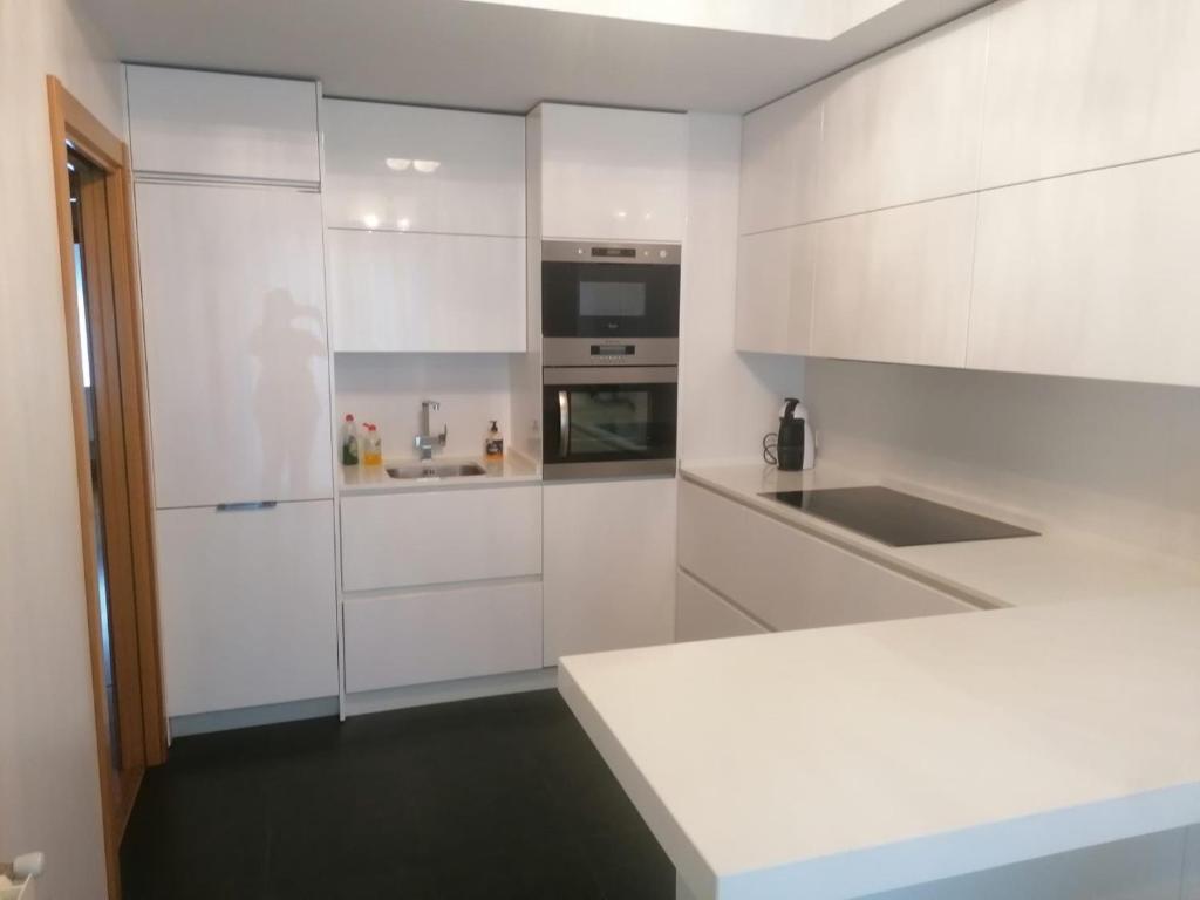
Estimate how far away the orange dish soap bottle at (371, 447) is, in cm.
353.1
